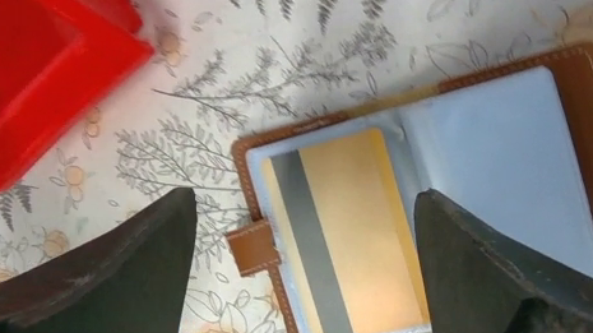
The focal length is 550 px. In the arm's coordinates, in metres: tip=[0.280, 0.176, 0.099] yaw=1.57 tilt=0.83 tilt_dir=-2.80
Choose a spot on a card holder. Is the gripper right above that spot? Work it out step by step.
Card holder: at (574, 63)
Spot straight below the gripper: (377, 158)
Gap right in the picture ≈ 0.073 m
Gap up in the picture ≈ 0.037 m
Picture right, in the arm's axes = (cos(yaw), sin(yaw)) = (cos(1.57), sin(1.57)) = (0.001, 1.000)
Picture up, in the arm's axes = (-sin(yaw), cos(yaw)) = (-1.000, 0.001)
Move = gap right × picture right + gap up × picture up = 0.073 × (0.001, 1.000) + 0.037 × (-1.000, 0.001) = (-0.037, 0.073) m
New position = tip + move = (0.280, 0.176) + (-0.037, 0.073) = (0.243, 0.249) m
Length of the move = √((-0.037)² + 0.073²) = 0.082 m
Lined up (within 0.02 m)? 0.082 ≥ 0.02, so no
